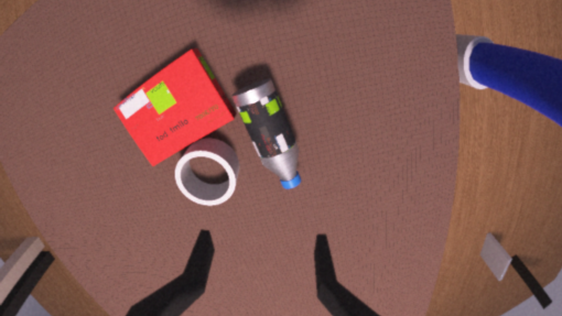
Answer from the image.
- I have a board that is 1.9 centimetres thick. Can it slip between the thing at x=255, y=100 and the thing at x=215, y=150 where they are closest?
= Yes
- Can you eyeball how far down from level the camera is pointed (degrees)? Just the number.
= 64
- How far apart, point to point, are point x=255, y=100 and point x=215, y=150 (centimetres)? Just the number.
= 9.9
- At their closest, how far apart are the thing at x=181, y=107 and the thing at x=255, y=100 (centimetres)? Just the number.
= 1.1
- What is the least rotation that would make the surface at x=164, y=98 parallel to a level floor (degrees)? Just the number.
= 0
